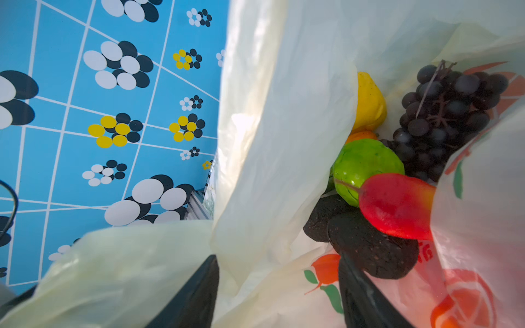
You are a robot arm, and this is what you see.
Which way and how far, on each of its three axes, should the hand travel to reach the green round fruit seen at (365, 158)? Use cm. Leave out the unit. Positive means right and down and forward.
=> [9.1, -0.5, 10.3]
